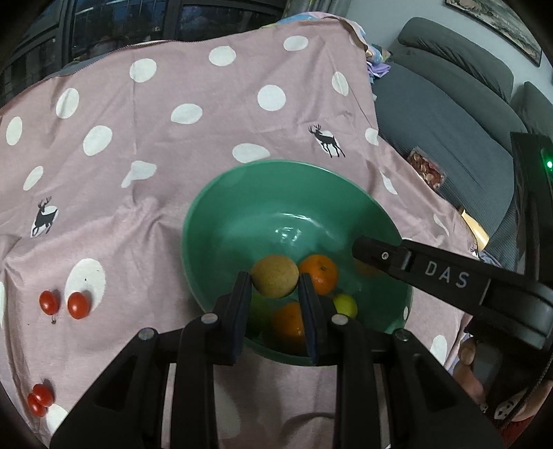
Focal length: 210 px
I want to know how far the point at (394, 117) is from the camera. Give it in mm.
I'd say 503 millimetres.
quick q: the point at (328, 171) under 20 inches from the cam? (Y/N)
Y
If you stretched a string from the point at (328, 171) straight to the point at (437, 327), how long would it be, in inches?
Best guess: 10.9 inches.
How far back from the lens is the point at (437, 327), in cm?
Close to 22.0 centimetres.
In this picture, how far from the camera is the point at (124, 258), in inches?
Depth: 7.2 inches.
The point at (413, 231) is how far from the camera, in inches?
Estimated at 13.8 inches.
